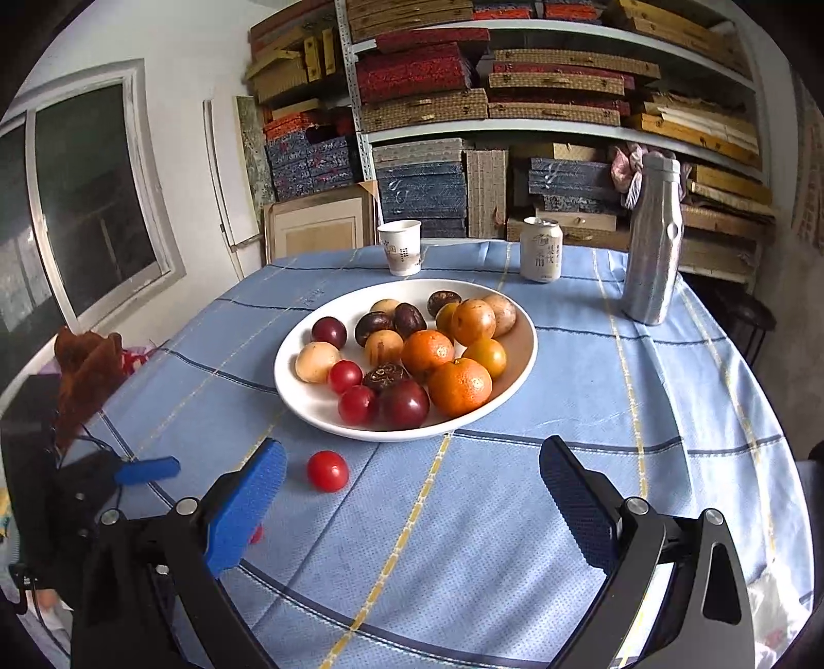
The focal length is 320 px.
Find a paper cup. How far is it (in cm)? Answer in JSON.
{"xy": [400, 247], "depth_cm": 49.2}
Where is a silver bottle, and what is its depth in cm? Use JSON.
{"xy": [650, 240], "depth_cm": 27.9}
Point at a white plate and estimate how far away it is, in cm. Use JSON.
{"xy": [520, 361], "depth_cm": 26.4}
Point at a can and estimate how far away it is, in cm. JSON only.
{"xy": [539, 248], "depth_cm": 41.0}
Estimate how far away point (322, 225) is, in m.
1.349
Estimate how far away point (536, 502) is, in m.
0.184
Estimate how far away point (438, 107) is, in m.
0.978
